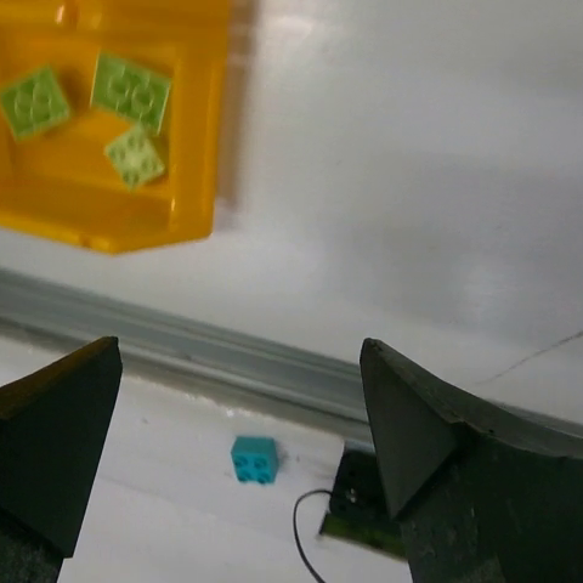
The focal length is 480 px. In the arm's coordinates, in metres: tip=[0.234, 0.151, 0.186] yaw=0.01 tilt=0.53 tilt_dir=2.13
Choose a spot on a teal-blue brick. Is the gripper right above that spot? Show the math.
Teal-blue brick: at (255, 458)
Spot straight below the gripper: (331, 210)
Error right in the image ≈ -0.046 m
Error up in the image ≈ -0.199 m
Image right, in the arm's axes = (cos(yaw), sin(yaw)) = (cos(0.01), sin(0.01)) = (1.000, 0.010)
Image up, in the arm's axes = (-sin(yaw), cos(yaw)) = (-0.010, 1.000)
Move = error right · image right + error up · image up = -0.046 · (1.000, 0.010) + (-0.199) · (-0.010, 1.000) = (-0.044, -0.199) m
New position = tip + move = (0.234, 0.151) + (-0.044, -0.199) = (0.190, -0.048) m
Length of the move = √((-0.044)² + (-0.199)²) = 0.204 m
Lined up (within 0.02 m)? 0.204 ≥ 0.02, so no
